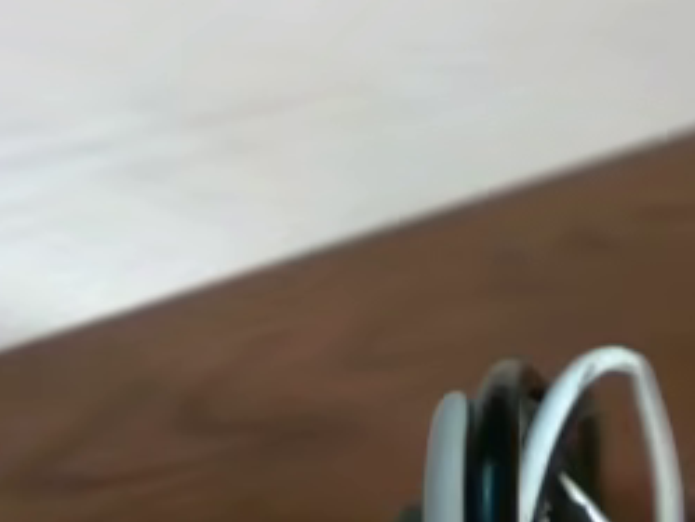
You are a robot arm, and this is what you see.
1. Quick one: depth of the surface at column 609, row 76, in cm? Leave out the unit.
73
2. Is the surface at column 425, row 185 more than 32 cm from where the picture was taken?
yes
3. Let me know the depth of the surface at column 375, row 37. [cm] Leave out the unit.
60
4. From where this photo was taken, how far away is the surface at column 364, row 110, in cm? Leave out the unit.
63
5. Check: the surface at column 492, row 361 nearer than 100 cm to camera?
yes
